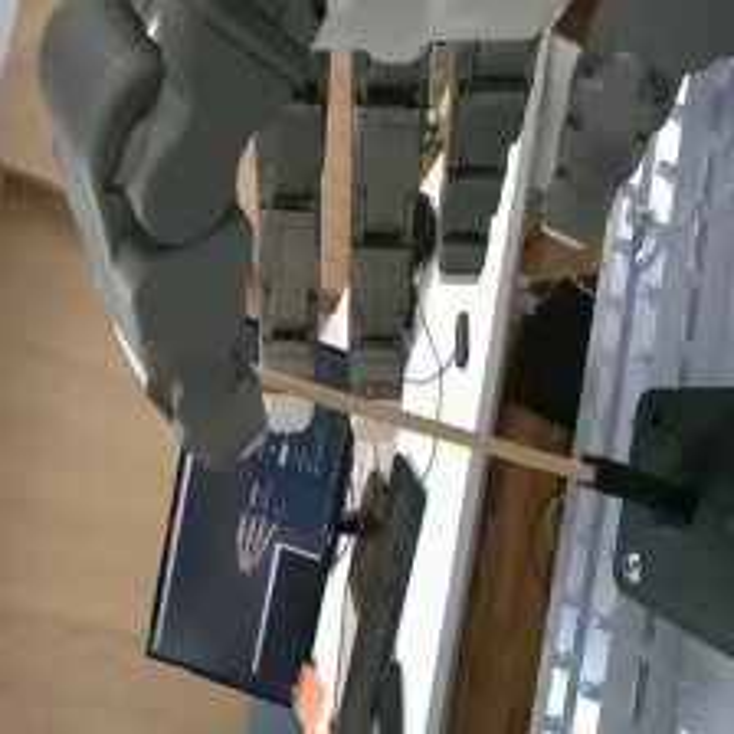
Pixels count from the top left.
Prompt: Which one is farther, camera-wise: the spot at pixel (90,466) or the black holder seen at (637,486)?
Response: The spot at pixel (90,466)

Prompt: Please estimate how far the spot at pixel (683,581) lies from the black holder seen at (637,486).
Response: 0.03 metres

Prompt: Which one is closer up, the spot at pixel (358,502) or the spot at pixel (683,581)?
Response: The spot at pixel (683,581)

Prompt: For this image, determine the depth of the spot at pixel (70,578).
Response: 2.33 metres

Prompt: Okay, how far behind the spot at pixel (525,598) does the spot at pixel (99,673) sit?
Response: 0.81 metres

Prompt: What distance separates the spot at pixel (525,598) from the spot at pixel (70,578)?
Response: 2.27 metres

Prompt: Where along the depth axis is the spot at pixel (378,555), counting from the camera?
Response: 0.78 metres

